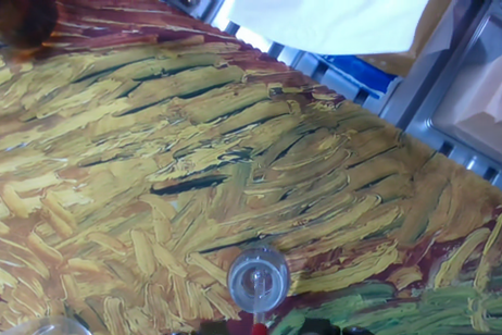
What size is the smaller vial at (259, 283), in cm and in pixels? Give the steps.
True size ≈ 4.4 cm
Endpoints: (251, 249), (266, 311)
Size in the image = √((266 - 251)² + (311 - 249)²) = 64 px
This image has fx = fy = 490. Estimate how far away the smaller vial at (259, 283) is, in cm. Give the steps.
Depth = focal length · true size / size in the image = 490 · 4.4 / 64 = 33.7 cm
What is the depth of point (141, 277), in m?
0.400
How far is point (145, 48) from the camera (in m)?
0.402
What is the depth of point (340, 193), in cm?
39.4
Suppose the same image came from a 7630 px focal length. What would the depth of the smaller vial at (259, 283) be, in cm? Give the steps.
Depth = focal length · true size / size in the image = 7630 · 4.4 / 64 = 524.6 cm
